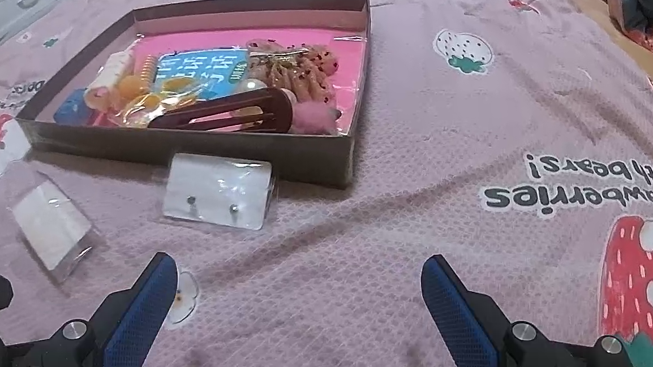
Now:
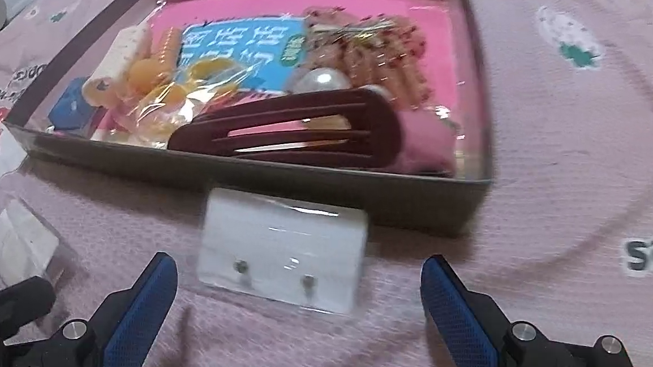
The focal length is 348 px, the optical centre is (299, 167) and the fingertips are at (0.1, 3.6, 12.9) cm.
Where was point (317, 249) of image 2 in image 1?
[240, 188]
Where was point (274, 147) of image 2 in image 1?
[218, 129]
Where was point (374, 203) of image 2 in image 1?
[279, 161]
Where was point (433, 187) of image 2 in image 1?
[314, 145]
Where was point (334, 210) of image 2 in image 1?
[251, 163]
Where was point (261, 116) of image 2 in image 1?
[209, 109]
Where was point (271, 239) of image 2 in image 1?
[211, 183]
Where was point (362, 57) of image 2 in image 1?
[282, 73]
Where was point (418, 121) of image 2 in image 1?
[309, 107]
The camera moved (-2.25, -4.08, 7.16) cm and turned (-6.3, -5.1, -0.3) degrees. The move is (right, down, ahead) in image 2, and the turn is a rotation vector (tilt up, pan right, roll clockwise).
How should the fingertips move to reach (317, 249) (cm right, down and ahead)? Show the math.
Same point in image 1: (240, 188)
Lens distortion: small
Without the rotation = (240, 188) rotated by (6.3, 5.1, 0.3) degrees = (272, 149)
Shift in y = 149 - 249 = -100 px
Pixels from centre = 149 - 167 = -18 px
Depth = (focal length * move down - pixels from centre * move ahead) / shift = (348 * (-4.08) - (-18) * 7.16) / (-100) = (-1419.84 - (-128.88)) / (-100) = -1290.96 / (-100) = 12.9 cm
Right of the camera = (x - centre x) * depth / focal length = (317 - 299) * 12.9 / 348 = 0.7 cm
Down from the camera = (y - centre y) * depth / focal length = (249 - 167) * 12.9 / 348 = 3.0 cm
Offset = (right, down, depth) - fingertips = (0.7, 3.0, 12.9) - (0.1, 3.6, 12.9) = (0.6, -0.6, 0.0) cm
Would closing now pinch that exact spot? yes
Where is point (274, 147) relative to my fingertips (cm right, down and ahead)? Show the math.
Same point in image 1: (218, 129)
Lens distortion: small
Without the rotation = (218, 129) rotated by (6.3, 5.1, 0.3) degrees = (249, 90)
Shift in y = 90 - 147 = -57 px
Pixels from centre = 90 - 167 = -77 px
Depth = (focal length * move down - pixels from centre * move ahead) / shift = (348 * (-4.08) - (-77) * 7.16) / (-57) = (-1419.84 - (-551.32)) / (-57) = -868.52 / (-57) = 15.2 cm
Right of the camera = (x - centre x) * depth / focal length = (274 - 299) * 15.2 / 348 = -1.1 cm
Down from the camera = (y - centre y) * depth / focal length = (147 - 167) * 15.2 / 348 = -0.9 cm
Offset = (right, down, depth) - fingertips = (-1.1, -0.9, 15.2) - (0.1, 3.6, 12.9) = (-1.2, -4.5, 2.3) cm
Would closing now pinch that exact spot? no
